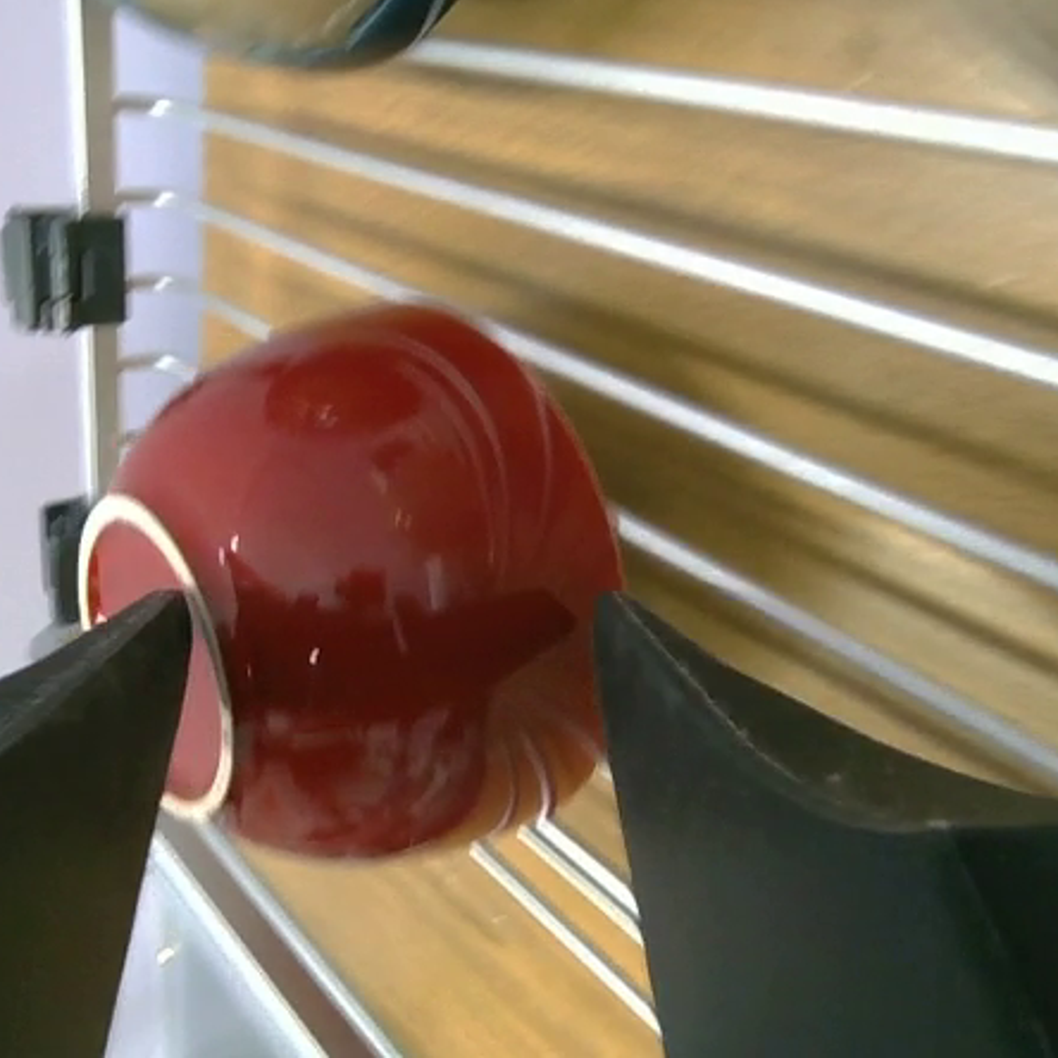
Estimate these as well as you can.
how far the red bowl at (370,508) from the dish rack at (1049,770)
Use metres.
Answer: 0.13
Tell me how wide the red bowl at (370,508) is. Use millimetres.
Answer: 70
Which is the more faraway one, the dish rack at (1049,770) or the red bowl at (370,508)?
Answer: dish rack
